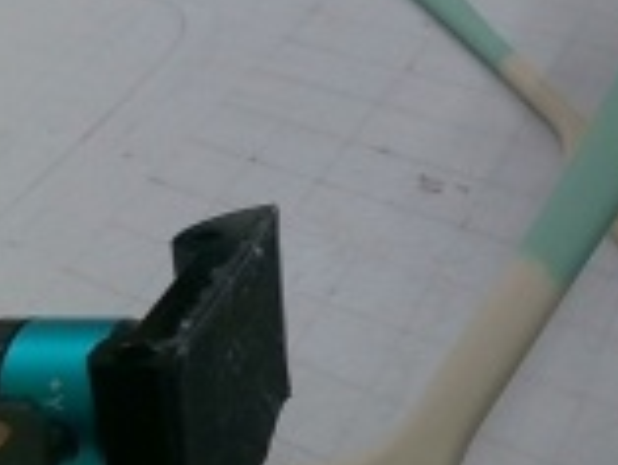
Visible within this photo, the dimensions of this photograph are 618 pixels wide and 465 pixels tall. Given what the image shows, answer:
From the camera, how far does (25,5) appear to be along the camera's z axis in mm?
345

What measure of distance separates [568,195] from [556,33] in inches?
6.92

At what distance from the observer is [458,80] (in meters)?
0.284

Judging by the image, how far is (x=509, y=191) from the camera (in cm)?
24.7

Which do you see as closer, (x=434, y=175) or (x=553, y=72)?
(x=434, y=175)

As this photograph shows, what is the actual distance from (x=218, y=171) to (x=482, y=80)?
9.2cm

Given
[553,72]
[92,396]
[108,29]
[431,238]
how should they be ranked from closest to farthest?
[92,396] → [431,238] → [553,72] → [108,29]

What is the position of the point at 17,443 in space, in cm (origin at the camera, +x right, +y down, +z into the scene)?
(-2.1, 1.6, 6.7)

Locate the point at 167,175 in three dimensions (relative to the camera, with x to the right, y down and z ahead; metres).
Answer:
(-0.042, -0.017, 0.270)

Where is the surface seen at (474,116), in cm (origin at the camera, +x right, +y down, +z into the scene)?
(5.4, -3.7, 27.0)

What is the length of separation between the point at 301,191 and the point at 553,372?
94mm

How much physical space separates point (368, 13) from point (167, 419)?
265 mm

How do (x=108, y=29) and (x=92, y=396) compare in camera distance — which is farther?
(x=108, y=29)

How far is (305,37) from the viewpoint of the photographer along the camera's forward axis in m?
0.311

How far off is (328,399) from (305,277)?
0.039m

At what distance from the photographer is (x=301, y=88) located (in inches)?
11.46

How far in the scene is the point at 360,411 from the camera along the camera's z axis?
0.670ft

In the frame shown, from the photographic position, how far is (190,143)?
10.93 inches

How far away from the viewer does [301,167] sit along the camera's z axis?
26.4cm

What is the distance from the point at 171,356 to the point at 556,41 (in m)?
0.254

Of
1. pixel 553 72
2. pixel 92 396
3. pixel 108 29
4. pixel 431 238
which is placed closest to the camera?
pixel 92 396

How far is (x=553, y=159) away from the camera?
0.253 m

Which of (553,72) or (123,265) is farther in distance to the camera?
(553,72)
